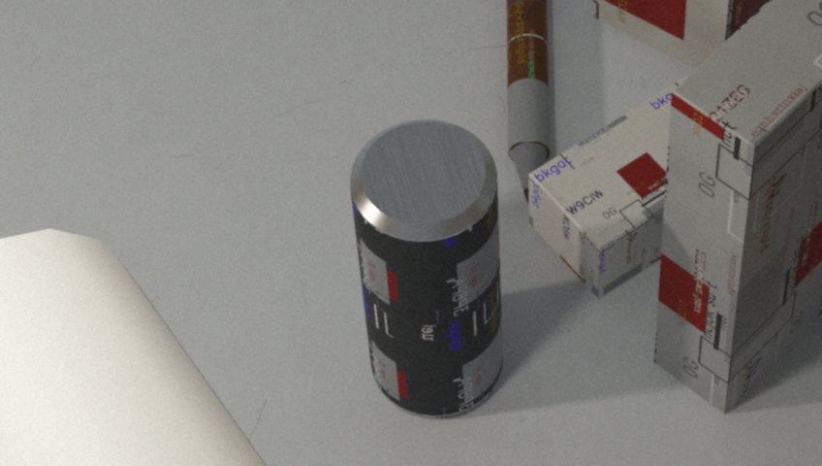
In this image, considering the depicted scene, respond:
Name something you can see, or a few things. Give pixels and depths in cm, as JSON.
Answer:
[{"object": "can", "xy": [429, 265], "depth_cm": 89.8}]

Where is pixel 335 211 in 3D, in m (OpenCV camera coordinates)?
(-0.032, -0.009, 1.051)

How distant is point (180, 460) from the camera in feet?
1.962

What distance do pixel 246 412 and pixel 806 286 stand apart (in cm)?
22.7

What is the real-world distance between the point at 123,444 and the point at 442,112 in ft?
1.639

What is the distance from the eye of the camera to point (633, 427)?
98.7 cm

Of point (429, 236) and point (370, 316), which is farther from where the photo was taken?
point (370, 316)

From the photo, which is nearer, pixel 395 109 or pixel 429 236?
pixel 429 236

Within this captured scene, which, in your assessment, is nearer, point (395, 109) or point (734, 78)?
point (734, 78)

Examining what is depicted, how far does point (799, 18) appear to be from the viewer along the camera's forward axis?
868mm

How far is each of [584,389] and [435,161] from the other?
0.146 m

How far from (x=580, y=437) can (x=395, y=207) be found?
0.151 meters

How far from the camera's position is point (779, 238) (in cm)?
91.5

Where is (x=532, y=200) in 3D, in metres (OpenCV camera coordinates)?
(0.050, -0.013, 1.025)

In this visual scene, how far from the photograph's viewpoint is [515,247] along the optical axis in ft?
3.402

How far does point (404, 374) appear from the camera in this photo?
38.06 inches

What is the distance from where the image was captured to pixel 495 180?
0.897m

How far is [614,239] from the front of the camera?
39.08 inches
